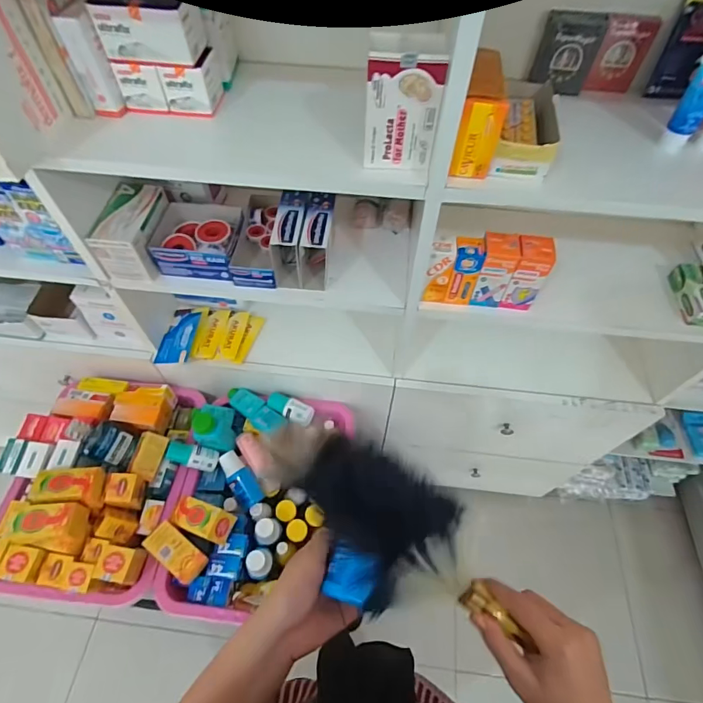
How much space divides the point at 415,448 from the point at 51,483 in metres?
0.774

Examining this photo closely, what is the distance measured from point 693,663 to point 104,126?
5.586 ft

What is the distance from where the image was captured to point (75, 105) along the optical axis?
21.08 inches

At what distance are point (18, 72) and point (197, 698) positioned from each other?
62.0 centimetres

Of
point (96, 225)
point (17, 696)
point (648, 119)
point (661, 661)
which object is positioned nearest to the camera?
point (648, 119)

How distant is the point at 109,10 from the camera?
0.466 m

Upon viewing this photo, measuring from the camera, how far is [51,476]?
0.715 m

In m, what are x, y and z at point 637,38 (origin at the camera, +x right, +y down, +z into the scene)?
(0.358, -0.392, 0.541)

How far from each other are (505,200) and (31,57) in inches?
21.68

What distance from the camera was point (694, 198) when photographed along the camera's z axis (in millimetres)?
545

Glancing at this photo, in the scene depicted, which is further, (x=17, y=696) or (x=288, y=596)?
(x=17, y=696)

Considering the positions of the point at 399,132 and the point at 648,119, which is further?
the point at 648,119

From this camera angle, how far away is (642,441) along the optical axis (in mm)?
1091

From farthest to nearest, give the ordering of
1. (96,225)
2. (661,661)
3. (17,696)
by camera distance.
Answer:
(17,696)
(661,661)
(96,225)

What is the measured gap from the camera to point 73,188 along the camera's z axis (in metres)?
0.592

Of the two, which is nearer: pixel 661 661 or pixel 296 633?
pixel 296 633

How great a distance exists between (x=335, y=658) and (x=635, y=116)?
739 millimetres

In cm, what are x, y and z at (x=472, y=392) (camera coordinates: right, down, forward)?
(24.7, 8.4, 87.7)

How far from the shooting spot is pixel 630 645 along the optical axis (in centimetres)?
117.5

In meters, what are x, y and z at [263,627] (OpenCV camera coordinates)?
(-0.070, 0.220, 0.344)

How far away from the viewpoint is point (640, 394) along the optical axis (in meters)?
0.836

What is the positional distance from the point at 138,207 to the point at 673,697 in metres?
1.638

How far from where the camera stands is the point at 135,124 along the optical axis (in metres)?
0.542
